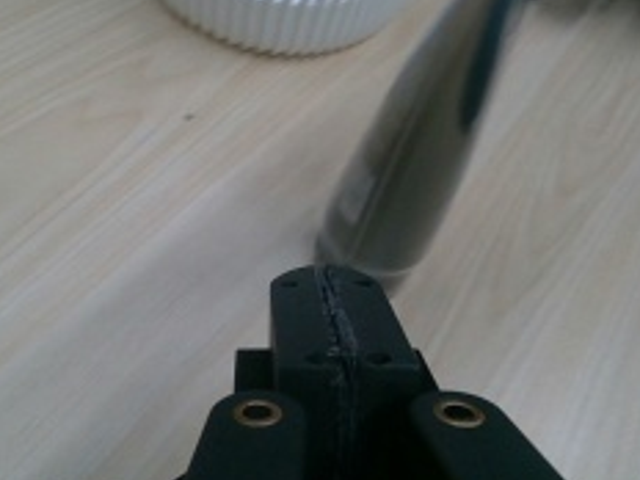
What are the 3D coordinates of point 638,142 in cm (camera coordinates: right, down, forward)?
(16.0, -4.9, 32.0)

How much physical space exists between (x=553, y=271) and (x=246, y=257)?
12.6cm

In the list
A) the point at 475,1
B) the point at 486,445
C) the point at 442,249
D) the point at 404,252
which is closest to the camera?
the point at 486,445

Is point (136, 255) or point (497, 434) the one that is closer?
point (497, 434)

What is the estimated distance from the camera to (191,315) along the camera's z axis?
0.20 metres

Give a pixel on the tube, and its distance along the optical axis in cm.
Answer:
(415, 153), 17.1 cm

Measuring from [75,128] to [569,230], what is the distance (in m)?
0.21

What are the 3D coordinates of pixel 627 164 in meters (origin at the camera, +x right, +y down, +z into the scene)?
(0.149, -0.036, 0.307)

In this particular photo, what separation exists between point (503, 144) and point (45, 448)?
0.772 feet

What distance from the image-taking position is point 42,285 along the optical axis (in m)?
0.20

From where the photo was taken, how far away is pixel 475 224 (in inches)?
10.19

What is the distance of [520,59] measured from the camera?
0.34 m

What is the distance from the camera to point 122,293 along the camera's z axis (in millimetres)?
201

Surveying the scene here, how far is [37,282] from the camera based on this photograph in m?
0.20

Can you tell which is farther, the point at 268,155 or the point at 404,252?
the point at 268,155

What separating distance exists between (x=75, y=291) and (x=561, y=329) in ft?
0.59

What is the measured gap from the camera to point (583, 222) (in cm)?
27.4

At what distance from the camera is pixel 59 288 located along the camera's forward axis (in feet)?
0.64
